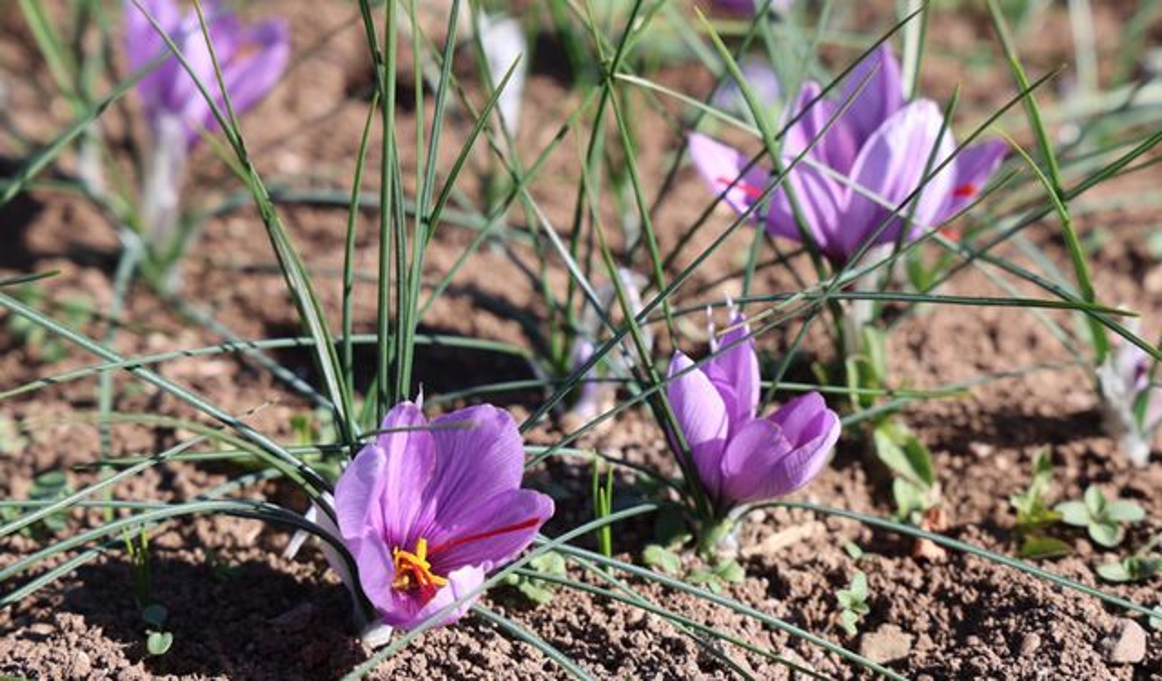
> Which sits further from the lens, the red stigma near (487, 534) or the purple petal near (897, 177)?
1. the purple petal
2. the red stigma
1
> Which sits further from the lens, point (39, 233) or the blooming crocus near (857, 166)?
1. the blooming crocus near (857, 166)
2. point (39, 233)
2
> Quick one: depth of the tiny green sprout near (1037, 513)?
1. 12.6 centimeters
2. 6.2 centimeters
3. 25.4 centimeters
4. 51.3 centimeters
4
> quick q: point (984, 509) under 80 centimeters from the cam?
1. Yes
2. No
1
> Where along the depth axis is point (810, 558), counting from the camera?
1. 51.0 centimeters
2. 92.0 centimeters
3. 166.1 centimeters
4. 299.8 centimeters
1
